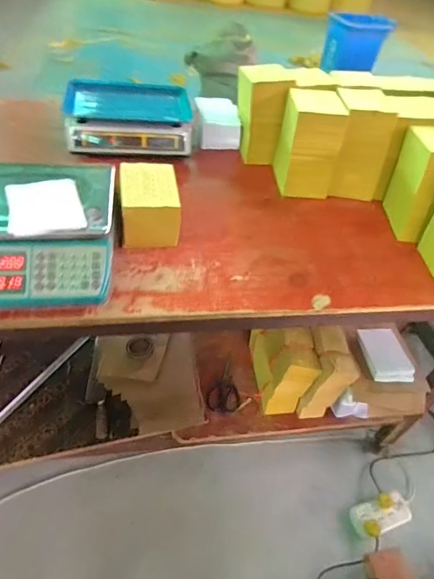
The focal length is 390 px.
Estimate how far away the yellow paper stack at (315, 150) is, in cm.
96.9
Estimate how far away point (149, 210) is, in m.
0.76
